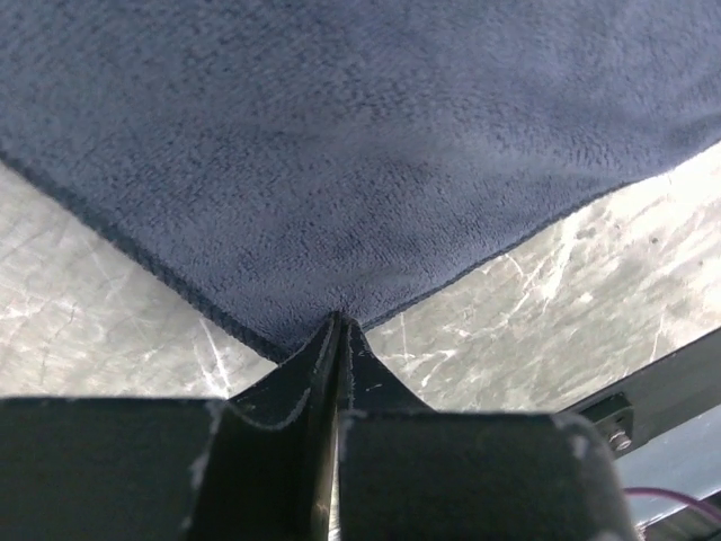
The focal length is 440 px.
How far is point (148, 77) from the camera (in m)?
0.086
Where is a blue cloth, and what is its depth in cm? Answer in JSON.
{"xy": [301, 160], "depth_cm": 10.8}
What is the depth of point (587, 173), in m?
0.136
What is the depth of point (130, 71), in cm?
8.5
